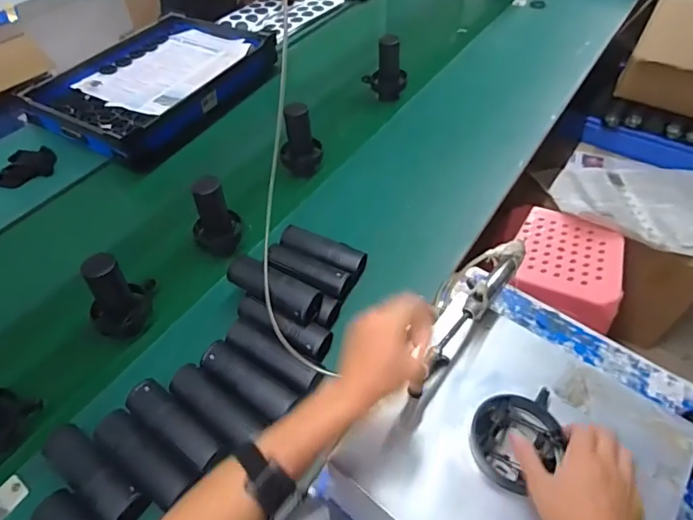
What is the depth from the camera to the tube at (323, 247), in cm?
87.7
